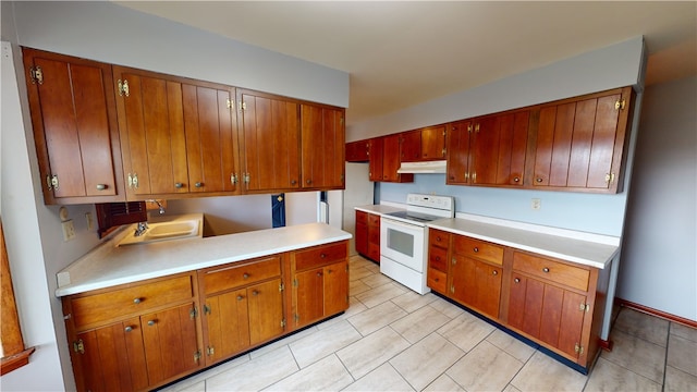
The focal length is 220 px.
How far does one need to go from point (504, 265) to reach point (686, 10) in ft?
6.53

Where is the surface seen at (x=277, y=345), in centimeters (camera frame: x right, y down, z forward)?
(-64, 135, 202)

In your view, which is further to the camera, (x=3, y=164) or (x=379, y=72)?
(x=379, y=72)

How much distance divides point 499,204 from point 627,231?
1.46m

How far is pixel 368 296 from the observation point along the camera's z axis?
283 cm

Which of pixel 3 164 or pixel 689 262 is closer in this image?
pixel 3 164

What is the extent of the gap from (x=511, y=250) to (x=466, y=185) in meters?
0.91

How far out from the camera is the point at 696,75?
2.15 metres

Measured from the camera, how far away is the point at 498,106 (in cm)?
238

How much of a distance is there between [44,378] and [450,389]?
244cm

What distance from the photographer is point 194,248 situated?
189 cm

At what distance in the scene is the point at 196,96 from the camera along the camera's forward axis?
1620 mm

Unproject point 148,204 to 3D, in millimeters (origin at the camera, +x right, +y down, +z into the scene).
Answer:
(-2569, 105, 2881)

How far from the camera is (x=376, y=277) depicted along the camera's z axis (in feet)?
11.0

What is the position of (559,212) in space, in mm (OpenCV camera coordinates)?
(2108, 169, 2242)

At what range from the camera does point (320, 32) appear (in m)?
1.59

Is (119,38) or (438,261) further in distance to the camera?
(438,261)

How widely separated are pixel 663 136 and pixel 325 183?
3.57 m

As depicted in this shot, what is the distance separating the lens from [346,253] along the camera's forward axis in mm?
2334

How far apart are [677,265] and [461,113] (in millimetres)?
2687

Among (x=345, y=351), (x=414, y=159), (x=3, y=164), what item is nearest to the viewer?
(x=3, y=164)

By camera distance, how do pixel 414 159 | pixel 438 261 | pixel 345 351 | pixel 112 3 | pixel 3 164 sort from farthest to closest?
1. pixel 414 159
2. pixel 438 261
3. pixel 345 351
4. pixel 112 3
5. pixel 3 164

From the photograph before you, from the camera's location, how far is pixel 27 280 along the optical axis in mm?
1160
